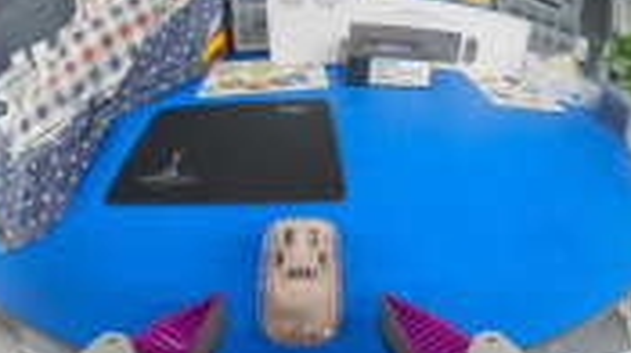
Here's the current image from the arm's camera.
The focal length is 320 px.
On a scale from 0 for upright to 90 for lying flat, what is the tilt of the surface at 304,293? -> 86 deg
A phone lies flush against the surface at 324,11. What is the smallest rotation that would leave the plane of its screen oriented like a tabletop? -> 88 deg
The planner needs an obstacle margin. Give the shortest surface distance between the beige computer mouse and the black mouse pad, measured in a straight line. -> 5 centimetres
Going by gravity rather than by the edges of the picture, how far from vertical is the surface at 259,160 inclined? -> 90 deg
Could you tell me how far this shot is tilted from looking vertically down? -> 50 deg
